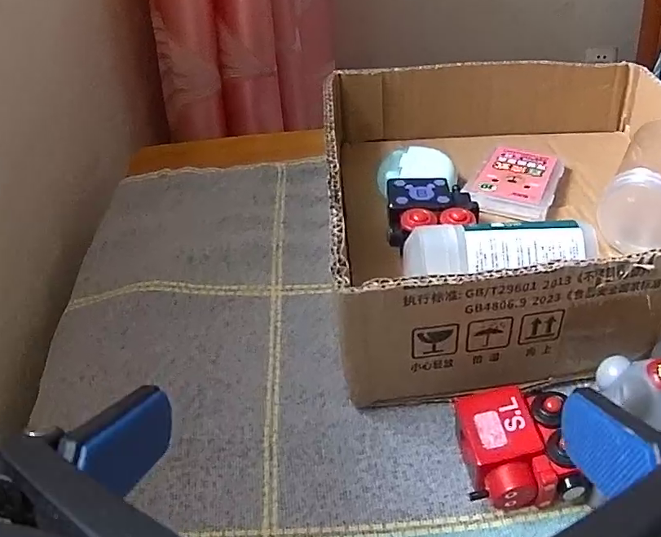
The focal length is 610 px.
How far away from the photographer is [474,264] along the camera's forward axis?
253 millimetres

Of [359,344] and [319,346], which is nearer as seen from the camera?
[359,344]

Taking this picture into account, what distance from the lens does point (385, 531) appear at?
23.7 cm

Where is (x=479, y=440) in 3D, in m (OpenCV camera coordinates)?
(0.060, 0.071, 0.238)

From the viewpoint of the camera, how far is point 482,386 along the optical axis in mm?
281

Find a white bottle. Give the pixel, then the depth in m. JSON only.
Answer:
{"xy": [497, 248], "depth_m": 0.255}

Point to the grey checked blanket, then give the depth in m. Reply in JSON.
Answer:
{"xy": [212, 272], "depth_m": 0.366}

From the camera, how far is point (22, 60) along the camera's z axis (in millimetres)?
350

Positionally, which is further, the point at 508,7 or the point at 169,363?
the point at 508,7

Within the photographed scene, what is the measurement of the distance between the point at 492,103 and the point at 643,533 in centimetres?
42.7

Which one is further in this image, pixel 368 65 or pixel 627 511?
pixel 368 65

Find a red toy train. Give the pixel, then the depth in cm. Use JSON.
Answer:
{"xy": [513, 447], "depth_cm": 23.2}

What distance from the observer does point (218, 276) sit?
0.36 m

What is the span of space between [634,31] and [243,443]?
54.47 inches

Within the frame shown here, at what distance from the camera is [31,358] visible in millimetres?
349

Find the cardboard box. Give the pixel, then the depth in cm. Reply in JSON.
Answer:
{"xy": [538, 345], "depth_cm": 26.5}

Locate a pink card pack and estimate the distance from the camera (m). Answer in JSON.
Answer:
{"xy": [517, 182], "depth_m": 0.377}

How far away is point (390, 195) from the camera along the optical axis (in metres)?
0.34

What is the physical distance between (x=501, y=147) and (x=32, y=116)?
33.3cm

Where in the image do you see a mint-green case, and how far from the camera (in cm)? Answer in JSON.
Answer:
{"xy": [412, 166], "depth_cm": 38.3}

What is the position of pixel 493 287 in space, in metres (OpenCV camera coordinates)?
(0.066, 0.008, 0.239)

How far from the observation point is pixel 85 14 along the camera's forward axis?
451 millimetres
